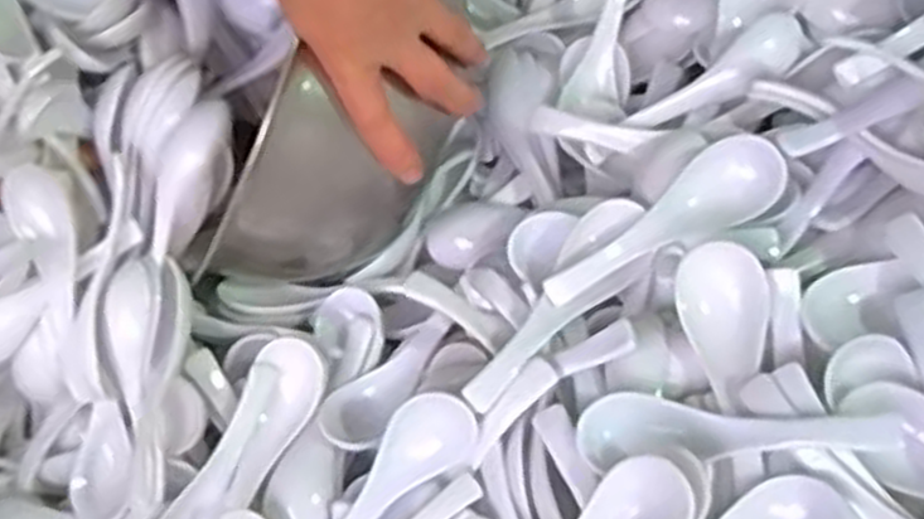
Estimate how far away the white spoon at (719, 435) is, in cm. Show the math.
Edge pixels: (575, 437), (898, 416)
True size parallel to the image plane ≈ 12.7 cm
Size in the image = √((898 - 575)² + (437 - 416)²) = 324 px
Focal length ≈ 1010 px
Depth = focal length · true size / size in the image = 1010 · 12.7 / 324 = 39.6 cm
